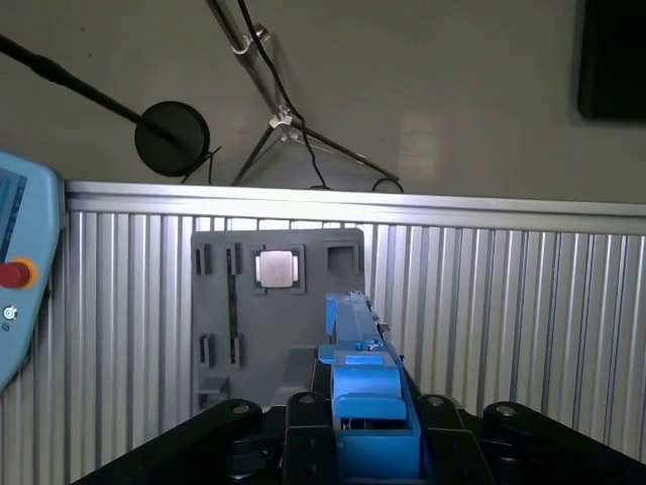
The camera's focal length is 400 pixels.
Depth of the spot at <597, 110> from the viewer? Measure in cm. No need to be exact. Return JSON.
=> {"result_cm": 121}
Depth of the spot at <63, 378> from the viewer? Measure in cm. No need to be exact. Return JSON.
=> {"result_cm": 49}
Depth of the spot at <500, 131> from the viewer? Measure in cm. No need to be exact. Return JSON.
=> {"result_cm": 126}
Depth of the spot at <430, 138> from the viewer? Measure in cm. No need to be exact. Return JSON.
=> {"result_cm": 127}
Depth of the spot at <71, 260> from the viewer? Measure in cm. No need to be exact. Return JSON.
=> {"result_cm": 48}
